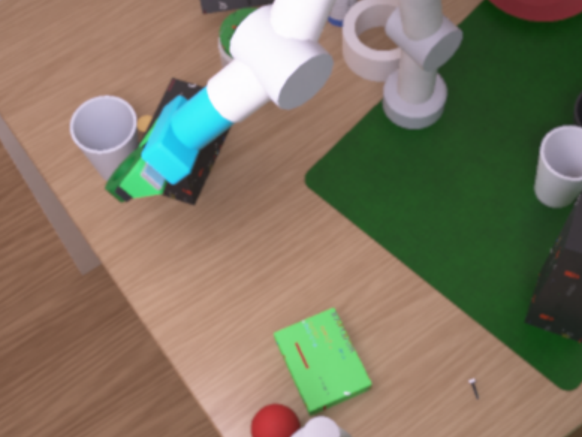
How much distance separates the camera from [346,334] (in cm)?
112.4

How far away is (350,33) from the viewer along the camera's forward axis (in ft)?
4.198

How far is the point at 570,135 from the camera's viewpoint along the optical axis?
3.815ft

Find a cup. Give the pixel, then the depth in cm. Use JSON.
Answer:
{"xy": [570, 160], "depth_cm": 120.0}

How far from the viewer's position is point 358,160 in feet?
4.096

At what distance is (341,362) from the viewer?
1.109 m

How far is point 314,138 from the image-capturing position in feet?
4.158

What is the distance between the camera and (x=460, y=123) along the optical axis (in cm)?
126.8

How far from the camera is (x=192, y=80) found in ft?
4.312
